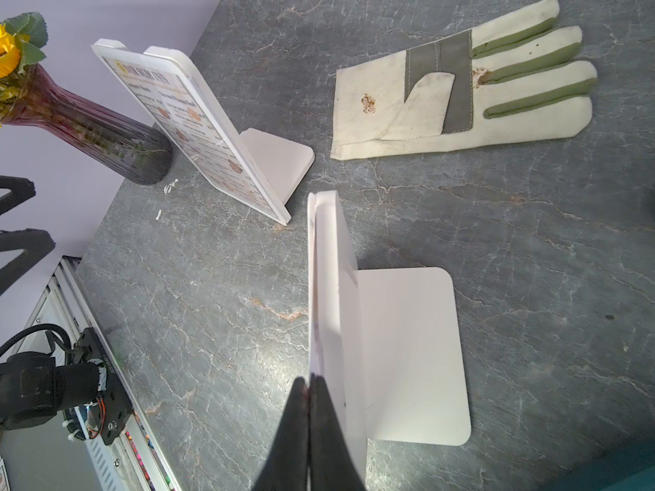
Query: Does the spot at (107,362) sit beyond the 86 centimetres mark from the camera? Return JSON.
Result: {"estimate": false}
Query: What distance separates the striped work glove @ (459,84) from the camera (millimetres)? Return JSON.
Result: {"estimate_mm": 310}
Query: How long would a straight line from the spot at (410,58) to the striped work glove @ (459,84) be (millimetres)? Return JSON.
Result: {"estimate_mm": 73}
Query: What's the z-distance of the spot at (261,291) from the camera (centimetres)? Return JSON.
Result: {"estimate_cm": 36.6}
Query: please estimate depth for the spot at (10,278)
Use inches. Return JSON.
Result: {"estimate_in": 6.6}
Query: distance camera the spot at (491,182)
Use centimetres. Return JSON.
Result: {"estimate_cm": 28.8}
